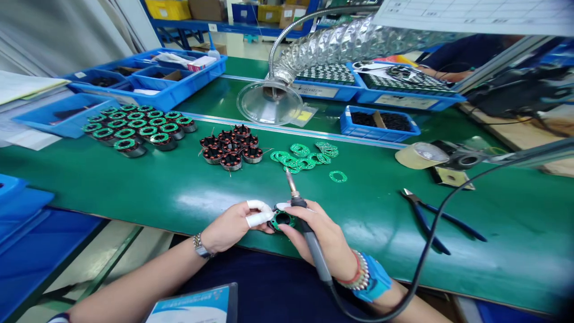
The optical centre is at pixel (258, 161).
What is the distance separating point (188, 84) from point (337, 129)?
0.585 metres

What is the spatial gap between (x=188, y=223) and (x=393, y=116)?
69.4 cm

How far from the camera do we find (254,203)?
0.820 ft

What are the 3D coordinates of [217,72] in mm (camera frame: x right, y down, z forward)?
(-196, -561, 668)

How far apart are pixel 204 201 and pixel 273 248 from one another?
0.174 metres

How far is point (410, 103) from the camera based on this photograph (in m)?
0.577

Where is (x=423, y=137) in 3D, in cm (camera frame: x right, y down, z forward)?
(88.7, -17.3, 75.7)

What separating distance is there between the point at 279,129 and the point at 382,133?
0.323 metres

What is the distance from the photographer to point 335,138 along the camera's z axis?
1.481ft

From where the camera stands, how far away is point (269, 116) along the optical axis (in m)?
0.455

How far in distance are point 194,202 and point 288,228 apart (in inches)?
7.83

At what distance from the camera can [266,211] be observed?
0.235 meters

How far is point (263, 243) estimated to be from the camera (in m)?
0.251

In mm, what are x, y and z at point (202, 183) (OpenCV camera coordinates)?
(-130, 68, 325)

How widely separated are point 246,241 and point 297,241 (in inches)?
4.29

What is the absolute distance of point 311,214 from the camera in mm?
175

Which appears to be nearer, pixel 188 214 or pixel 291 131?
pixel 188 214

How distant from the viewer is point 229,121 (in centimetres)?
43.1

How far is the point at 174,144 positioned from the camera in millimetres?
387
